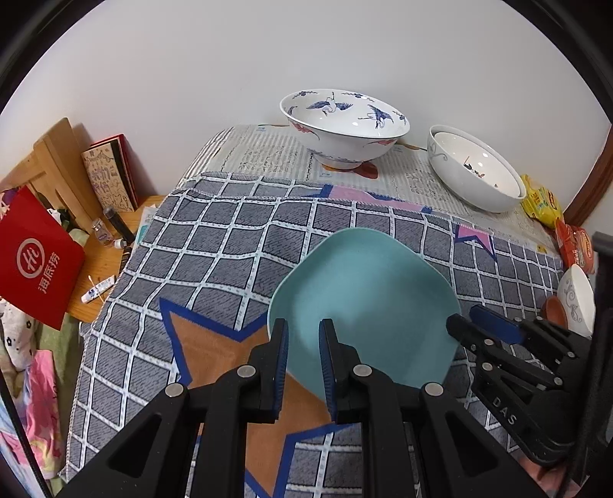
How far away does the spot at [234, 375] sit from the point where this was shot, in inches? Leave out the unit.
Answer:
2.9
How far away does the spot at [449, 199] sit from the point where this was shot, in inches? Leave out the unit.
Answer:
11.9
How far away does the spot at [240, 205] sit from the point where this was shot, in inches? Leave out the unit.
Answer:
10.2
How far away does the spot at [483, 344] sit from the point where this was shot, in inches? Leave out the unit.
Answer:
4.4
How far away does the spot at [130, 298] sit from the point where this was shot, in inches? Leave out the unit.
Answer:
6.9
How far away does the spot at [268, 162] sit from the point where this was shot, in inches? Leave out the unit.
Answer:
12.4
